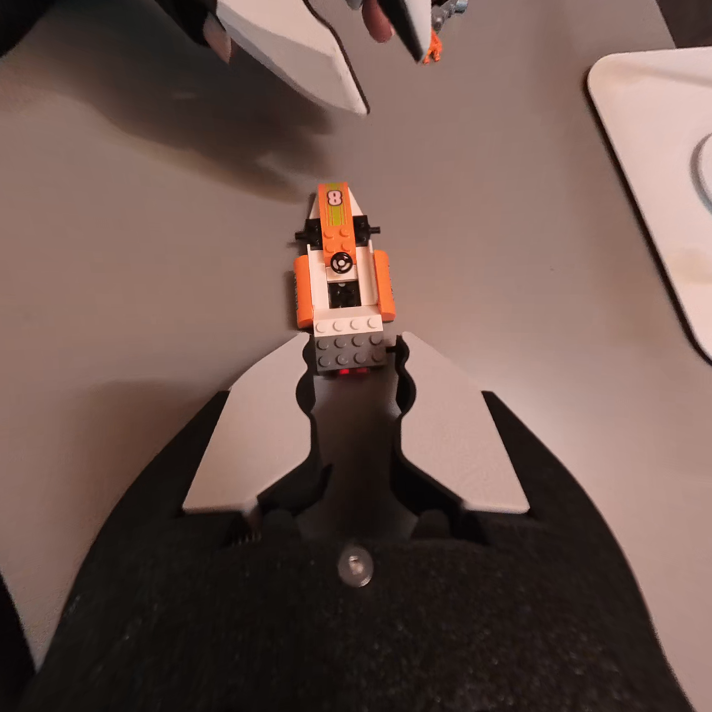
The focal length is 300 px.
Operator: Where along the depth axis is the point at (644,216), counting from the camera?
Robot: 7.0 inches
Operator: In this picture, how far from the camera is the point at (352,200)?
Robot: 6.4 inches
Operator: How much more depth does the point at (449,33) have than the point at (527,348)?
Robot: 1.8 inches
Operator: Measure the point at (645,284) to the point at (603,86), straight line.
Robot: 5.6 inches
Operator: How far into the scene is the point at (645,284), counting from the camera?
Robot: 6.8 inches
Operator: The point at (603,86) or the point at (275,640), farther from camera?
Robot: the point at (603,86)
